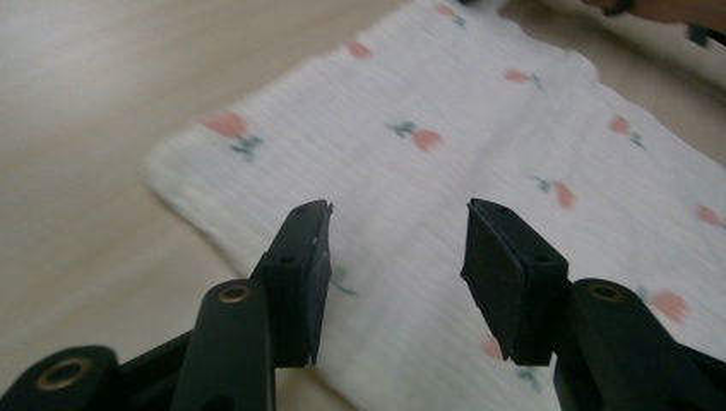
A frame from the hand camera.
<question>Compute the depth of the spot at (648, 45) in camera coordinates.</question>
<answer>347 mm</answer>
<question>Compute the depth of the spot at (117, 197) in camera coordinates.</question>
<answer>140 mm</answer>
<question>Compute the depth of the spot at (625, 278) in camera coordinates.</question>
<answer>187 mm</answer>
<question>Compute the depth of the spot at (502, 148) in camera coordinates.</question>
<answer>214 mm</answer>
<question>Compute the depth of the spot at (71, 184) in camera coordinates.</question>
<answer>138 mm</answer>
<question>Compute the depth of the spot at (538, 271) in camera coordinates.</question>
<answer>72 mm</answer>
